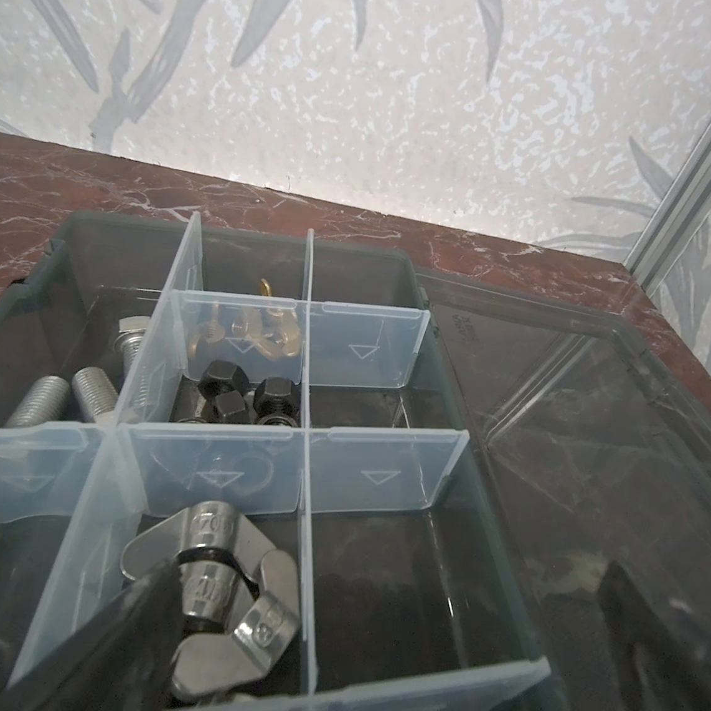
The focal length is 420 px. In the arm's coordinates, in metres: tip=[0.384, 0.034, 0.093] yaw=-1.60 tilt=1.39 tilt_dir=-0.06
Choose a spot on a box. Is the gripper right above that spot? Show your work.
Box: at (122, 254)
Where the gripper would land: (344, 697)
Offset right in the image ≈ -0.155 m
Offset up in the image ≈ 0.180 m
Image right, in the arm's axes = (cos(yaw), sin(yaw)) = (cos(-1.60), sin(-1.60)) = (-0.029, -1.000)
Image up, in the arm's axes = (-sin(yaw), cos(yaw)) = (1.000, -0.029)
Move = offset right × image right + offset up × image up = -0.155 × (-0.029, -1.000) + 0.180 × (1.000, -0.029) = (0.184, 0.150) m
Target = tip + move = (0.384, 0.034) + (0.184, 0.150) = (0.568, 0.184) m
Length of the move = √(0.184² + 0.150²) = 0.237 m
Lined up (within 0.02 m)? 0.237 ≥ 0.02, so no
